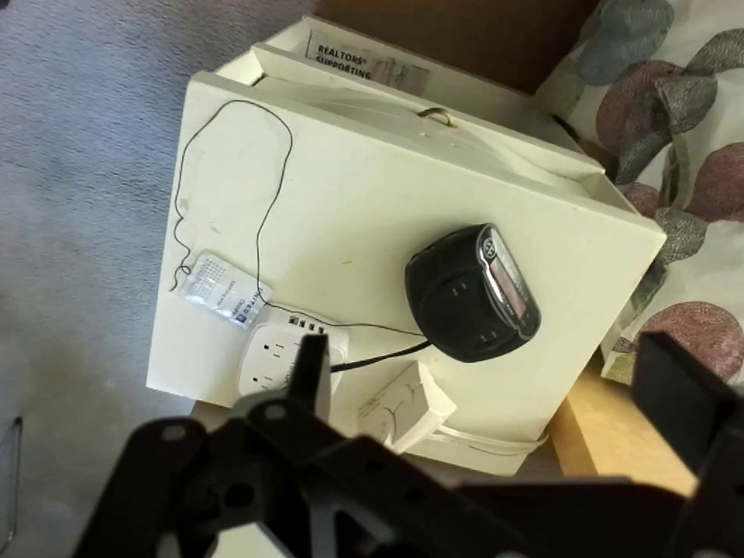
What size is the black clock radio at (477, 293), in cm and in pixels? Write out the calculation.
Physical size ~ 10.9 cm
Opposite edges: (416, 324), (520, 272)
Size in the image = sqrt((520 - 416)**2 + (324 - 272)**2) = 116 px
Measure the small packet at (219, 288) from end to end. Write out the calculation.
Physical size ~ 7.8 cm
Opposite edges: (191, 272), (260, 311)
Size in the image = sqrt((260 - 191)**2 + (311 - 272)**2) = 79 px
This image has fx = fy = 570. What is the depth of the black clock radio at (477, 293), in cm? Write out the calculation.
Depth = focal length * physical size / size in the image = 570 * 10.9 / 116 = 53.6 cm
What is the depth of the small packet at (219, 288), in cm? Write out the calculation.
Depth = focal length * physical size / size in the image = 570 * 7.8 / 79 = 56.3 cm
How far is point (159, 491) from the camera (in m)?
0.09
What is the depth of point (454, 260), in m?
0.51
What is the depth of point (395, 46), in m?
1.07
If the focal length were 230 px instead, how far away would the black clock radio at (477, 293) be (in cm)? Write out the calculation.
Depth = focal length * physical size / size in the image = 230 * 10.9 / 116 = 21.6 cm
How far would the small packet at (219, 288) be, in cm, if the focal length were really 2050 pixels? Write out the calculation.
Depth = focal length * physical size / size in the image = 2050 * 7.8 / 79 = 202.4 cm
